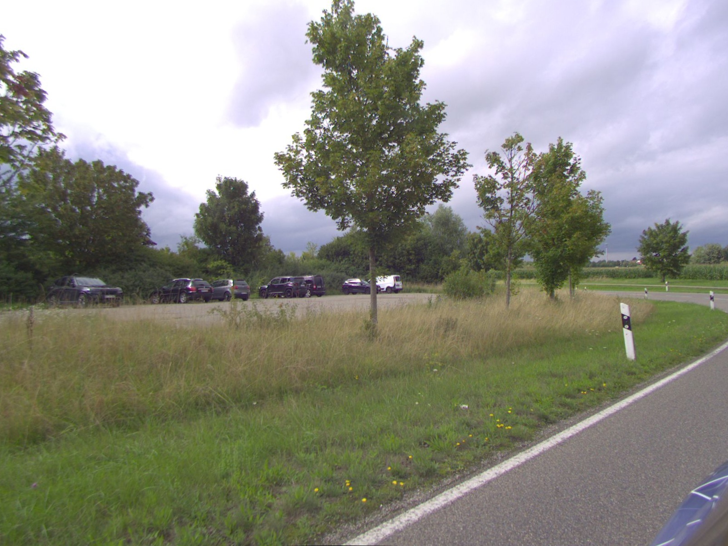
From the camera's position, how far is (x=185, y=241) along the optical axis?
4053 cm

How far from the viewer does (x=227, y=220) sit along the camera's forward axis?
137ft

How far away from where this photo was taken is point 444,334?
9976mm

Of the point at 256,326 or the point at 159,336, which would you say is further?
the point at 256,326

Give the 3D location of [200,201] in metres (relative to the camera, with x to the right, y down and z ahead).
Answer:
(-15.44, -6.50, 41.94)

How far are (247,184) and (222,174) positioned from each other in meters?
2.55

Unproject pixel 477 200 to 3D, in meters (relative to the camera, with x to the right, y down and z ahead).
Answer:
(4.19, -2.60, 16.93)

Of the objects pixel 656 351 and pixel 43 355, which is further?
pixel 656 351

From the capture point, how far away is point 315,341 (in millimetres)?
9568

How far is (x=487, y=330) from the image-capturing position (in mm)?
10566

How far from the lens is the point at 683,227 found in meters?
60.9

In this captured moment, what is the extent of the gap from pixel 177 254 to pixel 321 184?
31.7 m

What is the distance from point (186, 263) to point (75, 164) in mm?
10809

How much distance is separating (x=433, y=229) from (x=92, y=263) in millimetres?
42344

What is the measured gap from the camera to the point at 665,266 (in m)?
60.8

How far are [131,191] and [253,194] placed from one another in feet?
44.4

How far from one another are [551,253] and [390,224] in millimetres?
13673

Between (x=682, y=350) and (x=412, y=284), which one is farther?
(x=412, y=284)

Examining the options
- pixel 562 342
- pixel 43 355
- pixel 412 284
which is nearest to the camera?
pixel 43 355

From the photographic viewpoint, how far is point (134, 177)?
3245cm

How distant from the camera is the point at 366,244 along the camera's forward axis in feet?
32.6

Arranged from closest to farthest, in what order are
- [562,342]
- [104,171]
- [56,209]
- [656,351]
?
[656,351]
[562,342]
[56,209]
[104,171]

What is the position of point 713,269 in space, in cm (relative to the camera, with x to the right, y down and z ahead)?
(4985, -59, 6703)
